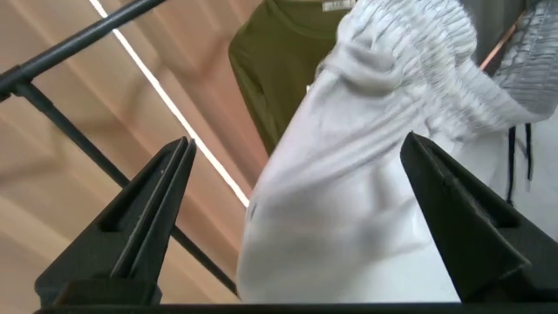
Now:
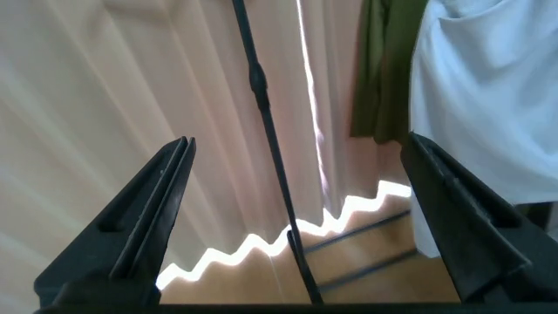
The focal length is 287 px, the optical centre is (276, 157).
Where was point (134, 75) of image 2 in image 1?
[38, 225]
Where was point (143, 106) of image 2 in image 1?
[61, 247]
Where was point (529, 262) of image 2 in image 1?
on the gripper
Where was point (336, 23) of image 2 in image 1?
[226, 109]
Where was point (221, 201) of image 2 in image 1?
[182, 299]
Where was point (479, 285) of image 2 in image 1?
on the gripper
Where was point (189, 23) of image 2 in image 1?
[81, 161]
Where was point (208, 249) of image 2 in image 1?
out of view
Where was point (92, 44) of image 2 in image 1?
out of view
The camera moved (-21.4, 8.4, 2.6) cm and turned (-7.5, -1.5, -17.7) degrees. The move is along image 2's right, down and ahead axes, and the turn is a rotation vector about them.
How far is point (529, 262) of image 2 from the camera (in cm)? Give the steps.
Match in image 1: it moves with the camera, so can't triangulate
Estimated depth: about 8.3 cm
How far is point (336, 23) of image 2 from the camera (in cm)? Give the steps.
Match in image 1: (226, 109)
Lens distortion: small
With the camera's turn undone = (226, 109) rotated by (7.5, 1.5, 17.7) degrees = (255, 58)
Parallax in x = 255 - 336 = -81 px
Pixels from centre = 255 - 276 = -21 px
Depth = (focal length * move right - pixels from centre * move ahead) / parallax = (287 * (-21.4) - (-21) * 2.6) / (-81) = (-6141.8 - (-54.6)) / (-81) = -6087.2 / (-81) = 75.2 cm
